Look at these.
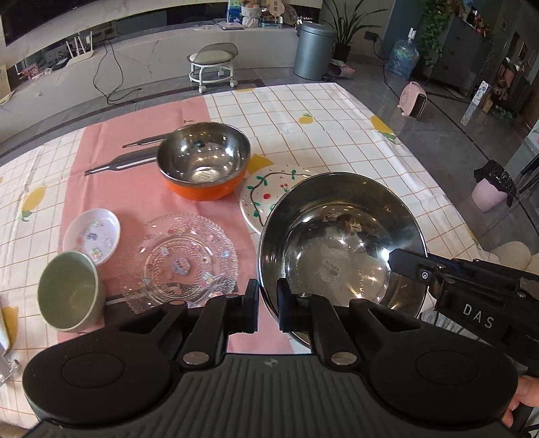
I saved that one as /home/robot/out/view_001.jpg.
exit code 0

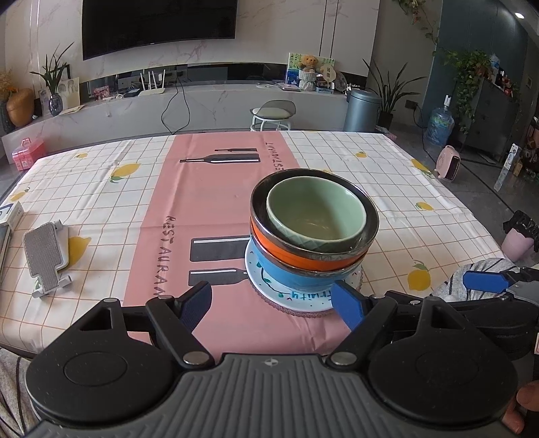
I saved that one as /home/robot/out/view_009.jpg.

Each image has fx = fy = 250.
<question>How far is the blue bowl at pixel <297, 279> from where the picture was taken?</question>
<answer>Around 22.6 centimetres.</answer>
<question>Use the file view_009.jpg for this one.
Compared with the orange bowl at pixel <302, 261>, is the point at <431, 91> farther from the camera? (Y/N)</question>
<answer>Y.</answer>
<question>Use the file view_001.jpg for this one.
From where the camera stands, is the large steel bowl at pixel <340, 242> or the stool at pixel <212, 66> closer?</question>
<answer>It looks like the large steel bowl is nearer.</answer>
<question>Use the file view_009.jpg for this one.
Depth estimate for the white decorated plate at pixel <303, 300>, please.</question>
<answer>The white decorated plate at pixel <303, 300> sits about 27.1 centimetres away.</answer>
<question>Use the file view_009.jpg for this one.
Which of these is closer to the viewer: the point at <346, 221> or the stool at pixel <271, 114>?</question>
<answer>The point at <346, 221>.</answer>
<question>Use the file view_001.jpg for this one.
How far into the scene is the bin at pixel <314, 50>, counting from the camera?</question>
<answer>Looks like 135.2 centimetres.</answer>
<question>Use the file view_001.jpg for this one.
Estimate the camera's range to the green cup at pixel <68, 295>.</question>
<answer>That's 23.2 centimetres.</answer>
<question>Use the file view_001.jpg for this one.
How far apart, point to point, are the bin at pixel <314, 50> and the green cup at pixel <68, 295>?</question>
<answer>roughly 175.3 centimetres</answer>
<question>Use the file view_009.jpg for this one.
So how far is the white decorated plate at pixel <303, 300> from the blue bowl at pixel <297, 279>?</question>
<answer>My estimate is 5.8 centimetres.</answer>
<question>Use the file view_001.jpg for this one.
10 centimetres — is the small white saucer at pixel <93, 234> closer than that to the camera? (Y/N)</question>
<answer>N.</answer>
